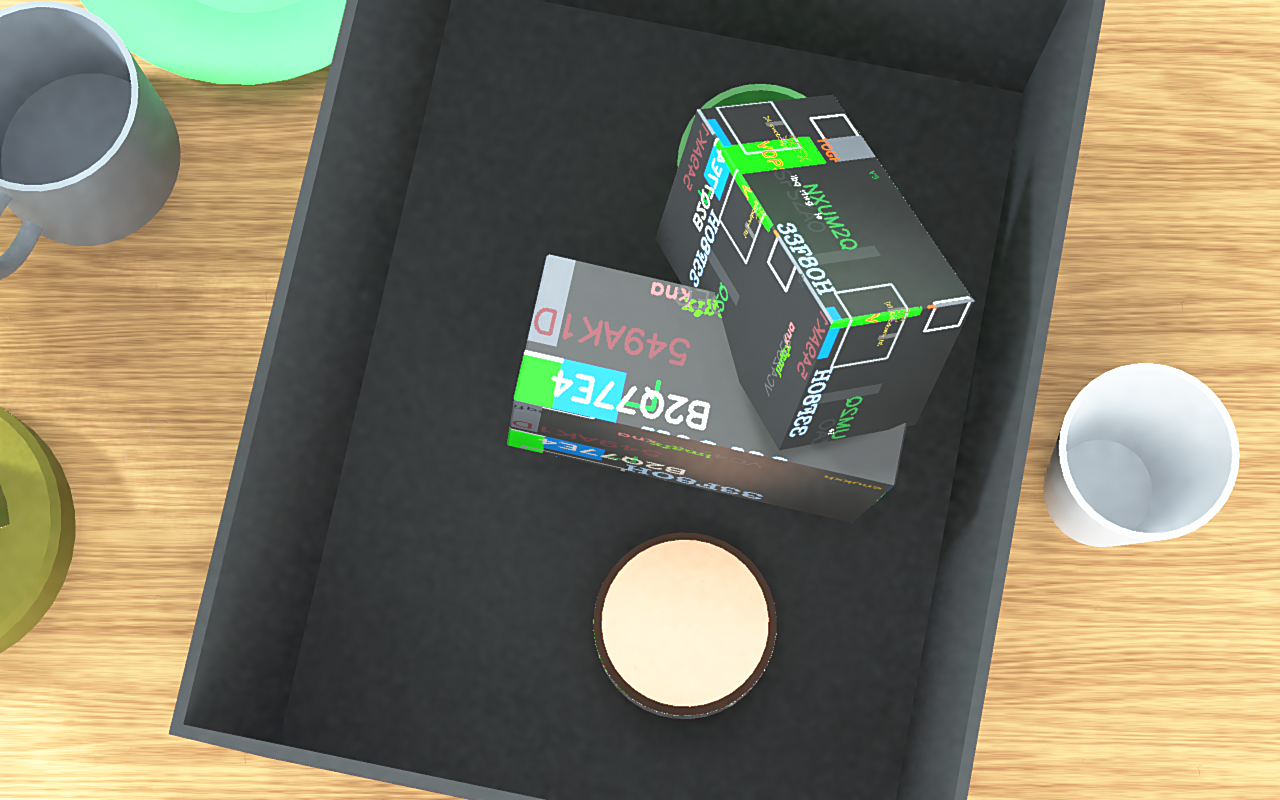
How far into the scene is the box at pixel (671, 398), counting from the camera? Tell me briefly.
The depth is 93.7 cm.
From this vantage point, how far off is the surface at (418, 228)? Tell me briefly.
Looks like 111.6 cm.
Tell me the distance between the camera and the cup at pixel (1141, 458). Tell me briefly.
It's 108.9 cm away.
